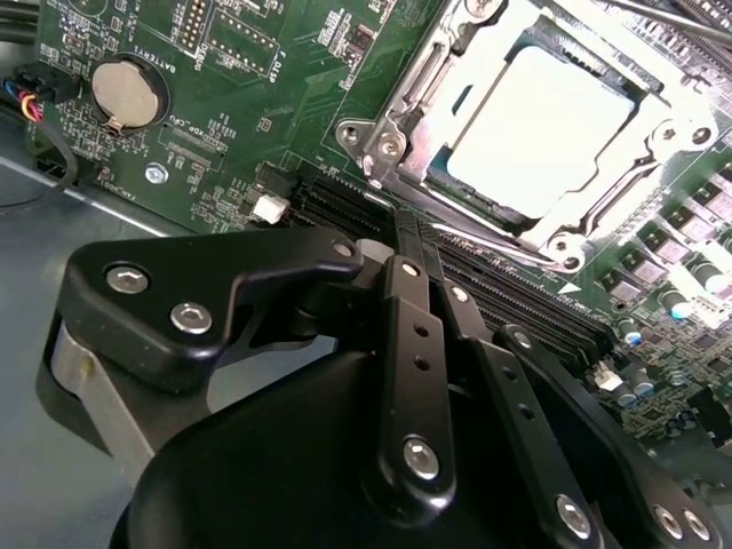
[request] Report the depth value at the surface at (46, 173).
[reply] 15 cm
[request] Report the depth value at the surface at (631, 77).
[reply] 13 cm
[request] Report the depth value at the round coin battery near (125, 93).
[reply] 14 cm
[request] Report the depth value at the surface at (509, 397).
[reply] 8 cm
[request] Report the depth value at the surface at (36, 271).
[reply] 15 cm
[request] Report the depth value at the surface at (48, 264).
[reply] 15 cm
